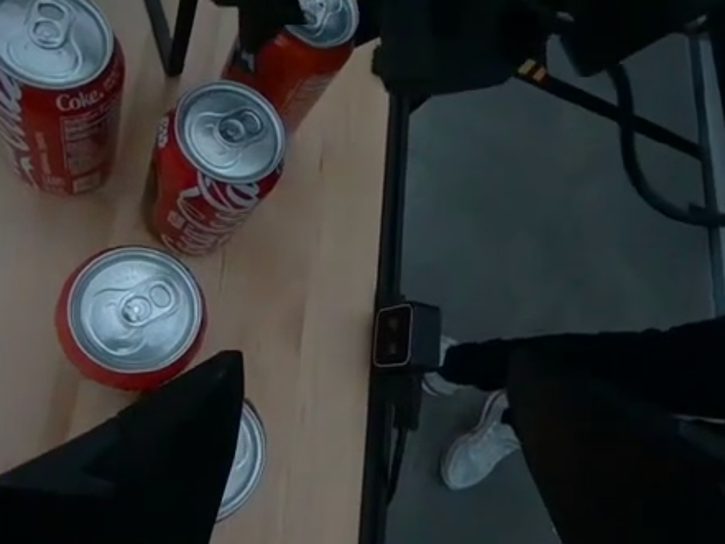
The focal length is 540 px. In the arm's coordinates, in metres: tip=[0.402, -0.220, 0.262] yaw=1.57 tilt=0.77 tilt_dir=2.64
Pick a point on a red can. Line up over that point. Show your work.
Red can: pixel (132, 306)
Where the gripper would land: (173, 428)
Offset right in the picture ≈ -0.041 m
Offset up in the picture ≈ 0.045 m
Picture right, in the arm's axes = (cos(yaw), sin(yaw)) = (cos(1.57), sin(1.57)) = (0.001, 1.000)
Picture up, in the arm's axes = (-sin(yaw), cos(yaw)) = (-1.000, 0.001)
Move = offset right × picture right + offset up × picture up = -0.041 × (0.001, 1.000) + 0.045 × (-1.000, 0.001) = (-0.045, -0.041) m
Target = tip + move = (0.402, -0.220) + (-0.045, -0.041) = (0.357, -0.261) m
Distance to move = √((-0.045)² + (-0.041)²) = 0.061 m
Lined up to begin with (within 0.02 m)? 0.061 ≥ 0.02, so no
